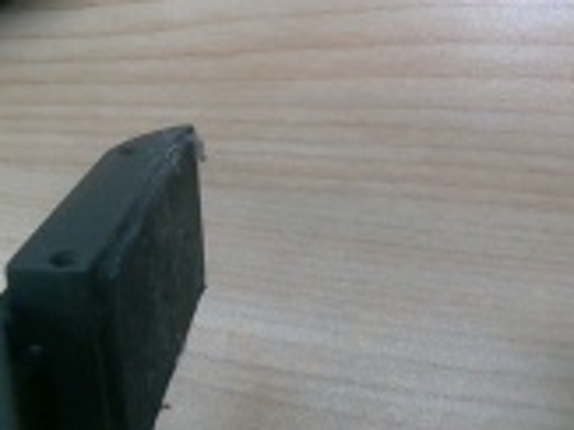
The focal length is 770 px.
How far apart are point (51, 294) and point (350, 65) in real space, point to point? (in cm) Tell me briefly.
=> Point (51, 294) and point (350, 65) sit about 9.9 centimetres from each other.
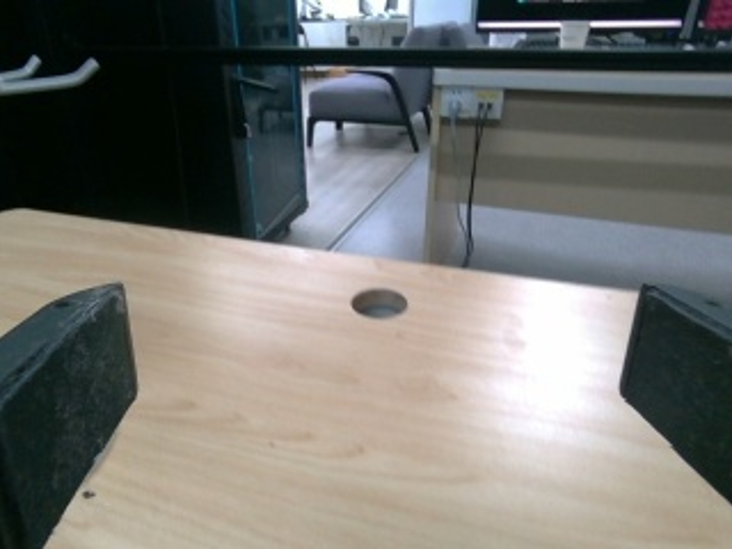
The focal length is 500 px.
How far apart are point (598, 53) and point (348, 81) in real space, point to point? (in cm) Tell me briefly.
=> Point (598, 53) and point (348, 81) sit about 245.6 centimetres from each other.
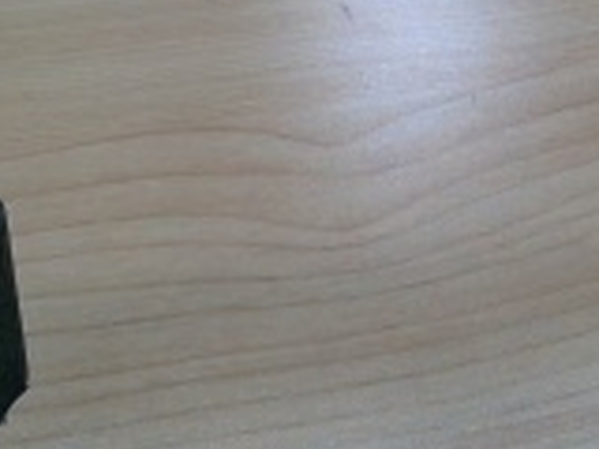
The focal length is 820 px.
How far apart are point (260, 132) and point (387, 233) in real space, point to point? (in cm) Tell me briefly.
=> Point (260, 132) and point (387, 233) sit about 4.2 centimetres from each other.
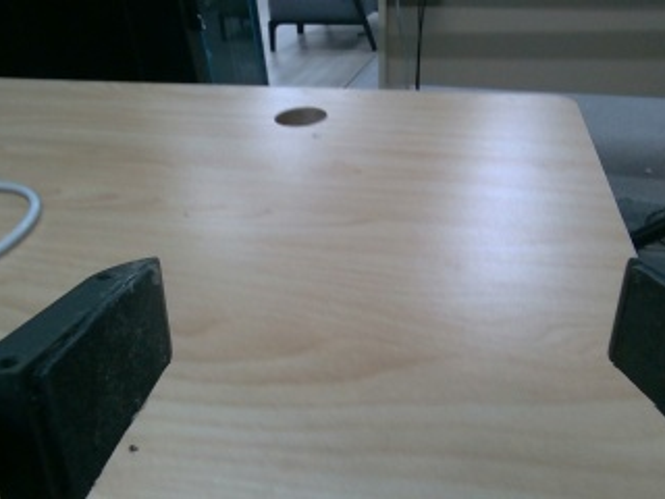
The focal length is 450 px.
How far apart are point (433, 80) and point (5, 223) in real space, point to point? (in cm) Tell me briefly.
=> Point (433, 80) and point (5, 223) sit about 142.2 centimetres from each other.
